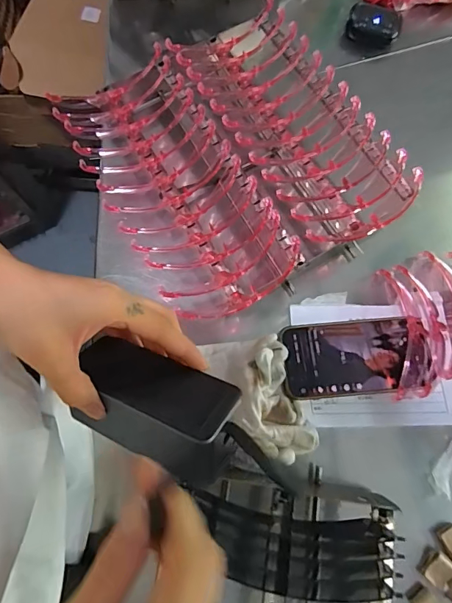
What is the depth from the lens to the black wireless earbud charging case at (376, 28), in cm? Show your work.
Opposite edges: (346, 20), (399, 33)
Actual span across the view: about 7.8 cm
Span in the image = sqrt((399 - 346)^2 + (33 - 20)^2) = 55 px
Focal length: about 420 px
Depth = focal length * actual span / span in the image = 420 * 7.8 / 55 = 59.6 cm
